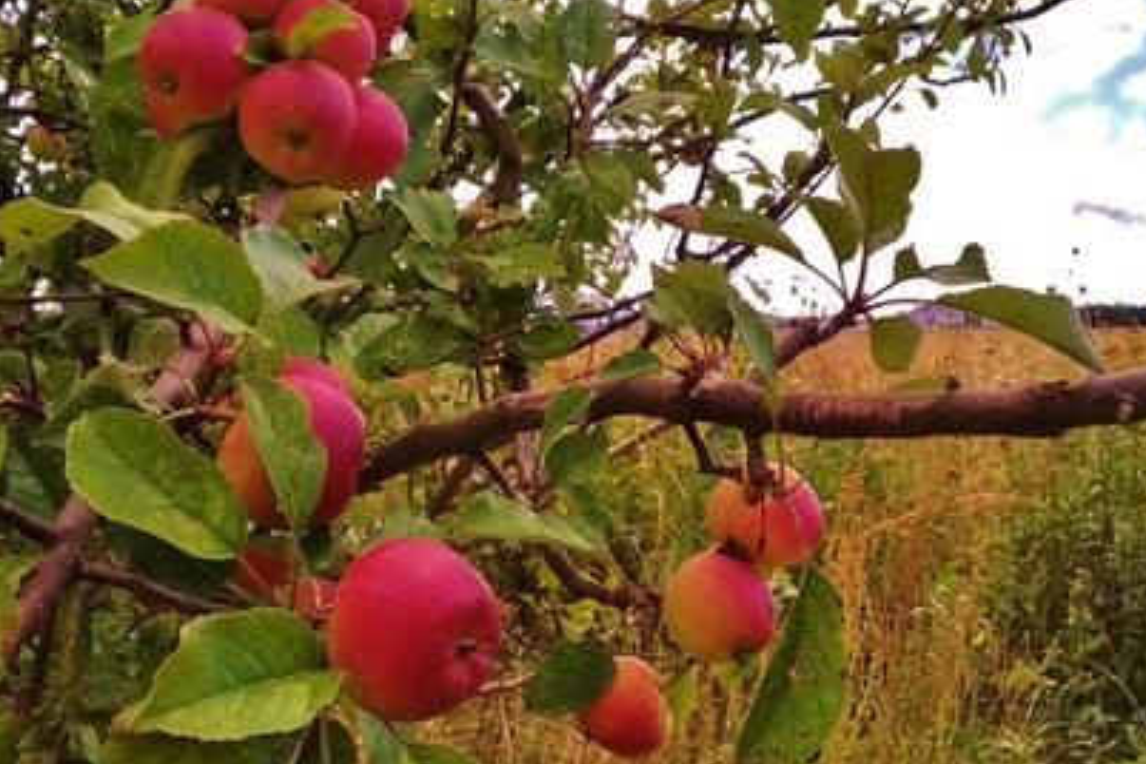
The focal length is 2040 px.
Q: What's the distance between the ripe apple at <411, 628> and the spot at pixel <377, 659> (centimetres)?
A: 1.5 centimetres
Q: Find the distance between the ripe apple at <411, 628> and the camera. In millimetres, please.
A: 643 millimetres
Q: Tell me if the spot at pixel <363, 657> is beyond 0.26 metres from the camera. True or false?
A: true
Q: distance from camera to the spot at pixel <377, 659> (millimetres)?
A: 641 millimetres
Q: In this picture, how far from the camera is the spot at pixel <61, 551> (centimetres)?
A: 73.5 centimetres
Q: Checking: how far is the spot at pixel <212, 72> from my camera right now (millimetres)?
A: 833 millimetres
